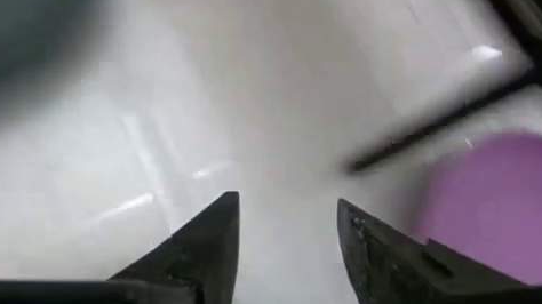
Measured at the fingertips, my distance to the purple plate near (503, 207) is twenty centimetres.
